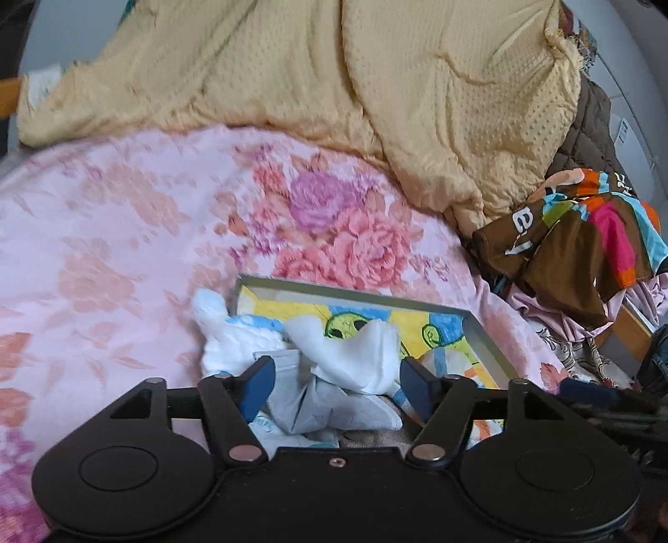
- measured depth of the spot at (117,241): 23.2 centimeters
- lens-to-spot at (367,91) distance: 58.4 centimeters
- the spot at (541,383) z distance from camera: 39.0 centimeters
